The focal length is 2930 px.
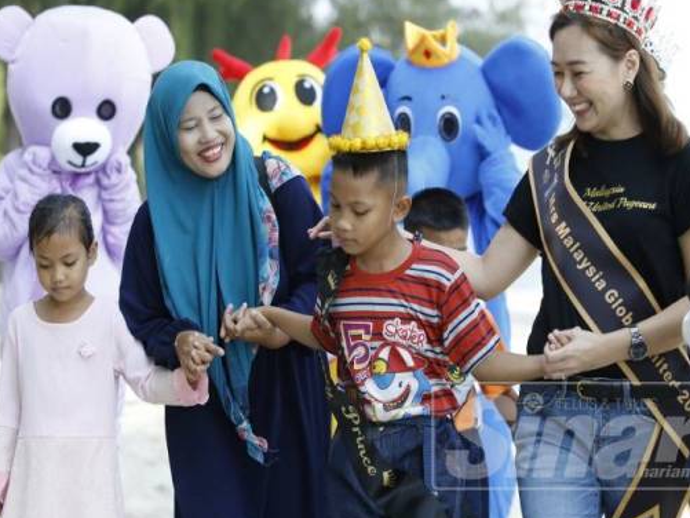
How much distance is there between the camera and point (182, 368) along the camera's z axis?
26.4 feet

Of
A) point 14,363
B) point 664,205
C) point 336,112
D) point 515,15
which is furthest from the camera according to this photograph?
point 515,15

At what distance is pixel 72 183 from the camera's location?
13585mm

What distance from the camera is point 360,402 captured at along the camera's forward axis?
7.34 m

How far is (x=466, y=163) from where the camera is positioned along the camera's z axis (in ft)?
42.5

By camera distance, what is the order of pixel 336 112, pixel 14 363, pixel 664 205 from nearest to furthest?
pixel 664 205 < pixel 14 363 < pixel 336 112

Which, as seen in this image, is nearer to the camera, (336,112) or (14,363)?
(14,363)

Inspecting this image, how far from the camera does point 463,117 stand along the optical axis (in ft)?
43.1

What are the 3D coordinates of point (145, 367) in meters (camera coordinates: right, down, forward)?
(-0.57, 0.31, 8.35)

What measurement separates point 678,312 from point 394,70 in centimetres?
680

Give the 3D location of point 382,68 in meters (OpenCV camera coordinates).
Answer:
(0.18, -0.90, 13.90)

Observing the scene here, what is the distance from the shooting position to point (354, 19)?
39.1 metres

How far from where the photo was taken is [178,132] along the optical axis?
27.2 feet

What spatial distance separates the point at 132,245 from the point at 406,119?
4812 millimetres

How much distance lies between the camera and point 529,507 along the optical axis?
7.36 metres

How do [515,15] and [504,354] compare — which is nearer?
[504,354]

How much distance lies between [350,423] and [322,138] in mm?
8296

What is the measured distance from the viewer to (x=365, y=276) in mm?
7461

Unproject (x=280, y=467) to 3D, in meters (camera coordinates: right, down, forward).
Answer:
(-0.19, 0.61, 8.63)

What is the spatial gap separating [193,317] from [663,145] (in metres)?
1.75

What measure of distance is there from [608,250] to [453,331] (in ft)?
1.43

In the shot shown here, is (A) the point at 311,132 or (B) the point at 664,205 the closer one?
(B) the point at 664,205

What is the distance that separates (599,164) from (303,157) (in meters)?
7.99
